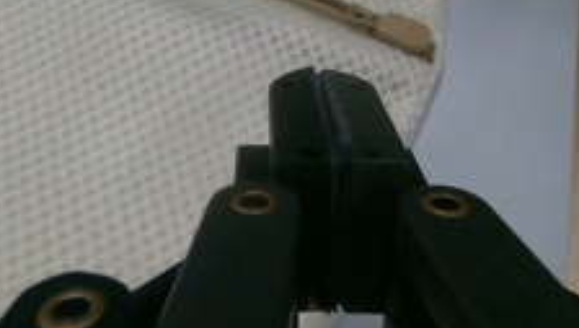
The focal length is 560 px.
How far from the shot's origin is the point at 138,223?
14.3 centimetres

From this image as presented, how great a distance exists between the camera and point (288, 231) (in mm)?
60

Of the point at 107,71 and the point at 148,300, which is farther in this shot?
the point at 107,71

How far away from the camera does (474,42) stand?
194mm

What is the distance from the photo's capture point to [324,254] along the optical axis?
7.5 cm

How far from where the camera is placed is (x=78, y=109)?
0.516ft

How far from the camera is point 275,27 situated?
17.5 cm

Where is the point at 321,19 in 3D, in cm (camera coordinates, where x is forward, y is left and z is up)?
(18.0, -1.0, 4.7)

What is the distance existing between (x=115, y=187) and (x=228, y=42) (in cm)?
5.7

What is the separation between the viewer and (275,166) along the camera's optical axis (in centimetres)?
7.2

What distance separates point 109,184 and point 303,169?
9.1 cm

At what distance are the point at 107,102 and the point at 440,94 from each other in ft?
0.340

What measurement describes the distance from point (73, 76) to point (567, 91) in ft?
0.518

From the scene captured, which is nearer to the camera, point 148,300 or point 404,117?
point 148,300

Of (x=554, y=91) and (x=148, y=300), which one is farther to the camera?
(x=554, y=91)

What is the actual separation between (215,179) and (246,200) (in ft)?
0.284

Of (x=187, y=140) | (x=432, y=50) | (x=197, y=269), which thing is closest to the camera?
(x=197, y=269)

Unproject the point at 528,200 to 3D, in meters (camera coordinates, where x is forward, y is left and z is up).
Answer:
(0.166, -0.070, -0.010)

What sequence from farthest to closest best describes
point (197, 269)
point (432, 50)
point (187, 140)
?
1. point (432, 50)
2. point (187, 140)
3. point (197, 269)

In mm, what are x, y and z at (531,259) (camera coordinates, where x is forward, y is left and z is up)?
(57, -24, -10)

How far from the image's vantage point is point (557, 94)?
7.33 inches

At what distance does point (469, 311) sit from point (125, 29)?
147 millimetres

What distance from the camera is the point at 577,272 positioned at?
0.173m
